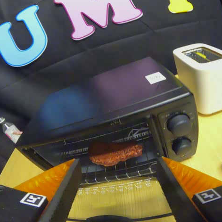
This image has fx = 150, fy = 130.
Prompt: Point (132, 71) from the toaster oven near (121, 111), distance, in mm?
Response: 142mm.

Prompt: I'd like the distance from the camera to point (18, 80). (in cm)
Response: 69.7cm.

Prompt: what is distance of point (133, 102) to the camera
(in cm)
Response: 21.9cm.

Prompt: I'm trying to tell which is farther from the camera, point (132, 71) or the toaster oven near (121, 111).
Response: Point (132, 71).

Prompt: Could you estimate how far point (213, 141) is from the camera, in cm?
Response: 29.6cm.

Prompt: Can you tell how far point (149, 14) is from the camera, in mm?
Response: 567mm.

